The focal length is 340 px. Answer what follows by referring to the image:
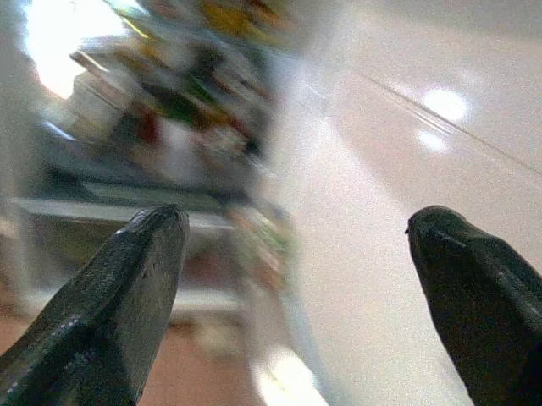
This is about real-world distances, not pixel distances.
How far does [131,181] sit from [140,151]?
7.8 centimetres

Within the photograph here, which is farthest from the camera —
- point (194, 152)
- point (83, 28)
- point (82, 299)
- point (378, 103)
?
point (194, 152)

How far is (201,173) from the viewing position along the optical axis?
0.807 metres

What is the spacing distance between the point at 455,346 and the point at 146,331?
2.75 inches

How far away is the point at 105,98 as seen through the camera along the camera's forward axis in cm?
66.5

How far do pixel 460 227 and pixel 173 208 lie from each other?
0.073m

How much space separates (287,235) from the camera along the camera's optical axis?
0.557 metres

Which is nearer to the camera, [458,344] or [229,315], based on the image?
[458,344]

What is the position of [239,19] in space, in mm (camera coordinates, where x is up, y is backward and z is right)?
(394, -756, -71)

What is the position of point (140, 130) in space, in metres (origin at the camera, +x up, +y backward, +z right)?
(0.144, -0.739, -0.284)

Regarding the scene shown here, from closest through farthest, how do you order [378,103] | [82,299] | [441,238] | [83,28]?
[82,299], [441,238], [378,103], [83,28]

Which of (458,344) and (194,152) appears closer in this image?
(458,344)

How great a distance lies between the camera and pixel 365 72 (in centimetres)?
43.9

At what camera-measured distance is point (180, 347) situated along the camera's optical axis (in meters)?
0.846

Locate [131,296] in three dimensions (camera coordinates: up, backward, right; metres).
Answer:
(-0.019, -0.063, -0.026)

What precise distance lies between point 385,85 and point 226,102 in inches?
17.83

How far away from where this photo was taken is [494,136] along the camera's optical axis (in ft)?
0.859

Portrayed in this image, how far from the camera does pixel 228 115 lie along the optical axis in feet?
2.555

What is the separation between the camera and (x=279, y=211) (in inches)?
23.64

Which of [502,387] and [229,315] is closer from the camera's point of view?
[502,387]

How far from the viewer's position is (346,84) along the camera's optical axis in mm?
478

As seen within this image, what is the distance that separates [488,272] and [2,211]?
732 millimetres

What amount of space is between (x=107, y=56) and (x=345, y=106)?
47.9 centimetres
